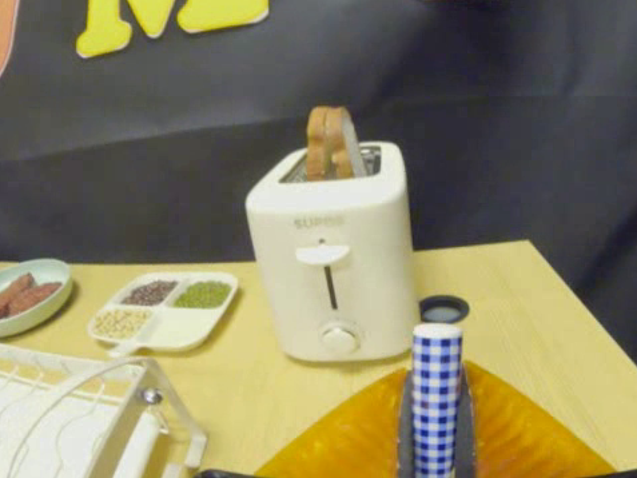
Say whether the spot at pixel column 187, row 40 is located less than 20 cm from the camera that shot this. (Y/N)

N

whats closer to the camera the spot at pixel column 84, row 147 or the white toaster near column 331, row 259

The white toaster near column 331, row 259 sits closer.

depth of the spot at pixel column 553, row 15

I'd say 48.4 cm.

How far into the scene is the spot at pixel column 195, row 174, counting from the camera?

I'd estimate 64.1 cm.

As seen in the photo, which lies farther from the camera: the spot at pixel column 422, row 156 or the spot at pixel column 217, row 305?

the spot at pixel column 422, row 156

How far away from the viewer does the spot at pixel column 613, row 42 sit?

It's about 47.9 cm away.

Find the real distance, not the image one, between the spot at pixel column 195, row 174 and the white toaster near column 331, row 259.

Somewhere around 40.8 cm.

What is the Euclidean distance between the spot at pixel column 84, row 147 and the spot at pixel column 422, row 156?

Roughly 56.4 cm.

